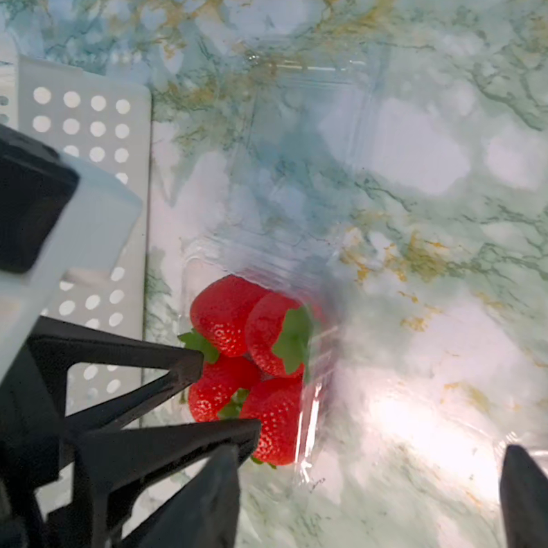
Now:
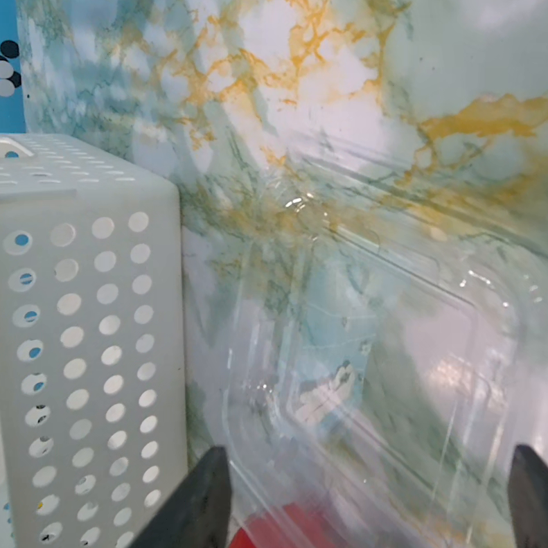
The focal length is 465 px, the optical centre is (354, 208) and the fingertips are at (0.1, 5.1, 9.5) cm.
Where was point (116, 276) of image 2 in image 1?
[104, 143]
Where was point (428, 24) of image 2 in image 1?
out of view
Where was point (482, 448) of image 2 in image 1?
[360, 164]
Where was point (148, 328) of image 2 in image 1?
[124, 192]
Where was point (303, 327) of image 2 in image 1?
[251, 150]
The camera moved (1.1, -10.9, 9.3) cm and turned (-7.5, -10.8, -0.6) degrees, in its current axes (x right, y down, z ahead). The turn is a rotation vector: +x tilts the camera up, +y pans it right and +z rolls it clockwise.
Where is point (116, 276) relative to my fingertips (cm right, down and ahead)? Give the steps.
Same point in image 1: (104, 143)
Lens distortion: small
With the camera's turn undone = (104, 143) rotated by (7.5, 10.8, 0.6) degrees = (204, 85)
Disparity in y = 85 - 276 = -191 px
Pixels from centre = 85 - 208 = -123 px
Depth = (focal length * move down - pixels from centre * move ahead) / disparity = (465 * (-10.9) - (-123) * 9.3) / (-191) = (-5068.5 - (-1143.9)) / (-191) = -3924.6 / (-191) = 20.5 cm
Right of the camera: about -10.5 cm
Down from the camera: about 2.8 cm
From the fingertips = (right, down, depth) - fingertips = (-10.5, 2.8, 20.5) - (0.1, 5.1, 9.5) = (-10.6, -2.3, 11.0) cm
Between the fingers? no
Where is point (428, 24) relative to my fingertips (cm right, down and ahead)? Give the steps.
Same point in image 1: out of view, so can't triangulate
Depth: about 12.0 cm
Right of the camera: about 1.9 cm
Down from the camera: about -4.4 cm
From the fingertips = (right, down, depth) - fingertips = (1.9, -4.4, 12.0) - (0.1, 5.1, 9.5) = (1.8, -9.5, 2.5) cm
Between the fingers? no
